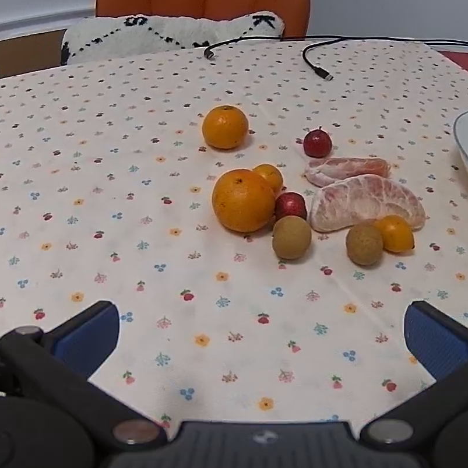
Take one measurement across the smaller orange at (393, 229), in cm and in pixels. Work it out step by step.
True size ≈ 2.7 cm
Edge pixels: (388, 215), (403, 252)
Size in the image = sqrt((403 - 388)^2 + (252 - 215)^2) = 40 px
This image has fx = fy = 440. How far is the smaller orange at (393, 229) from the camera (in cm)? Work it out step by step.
Distance = focal length * true size / size in the image = 440 * 2.7 / 40 = 29.7 cm
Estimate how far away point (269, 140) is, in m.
0.389
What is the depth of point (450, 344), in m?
0.105
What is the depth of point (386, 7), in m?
1.401
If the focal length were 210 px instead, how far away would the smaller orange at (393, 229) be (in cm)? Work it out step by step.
Distance = focal length * true size / size in the image = 210 * 2.7 / 40 = 14.2 cm
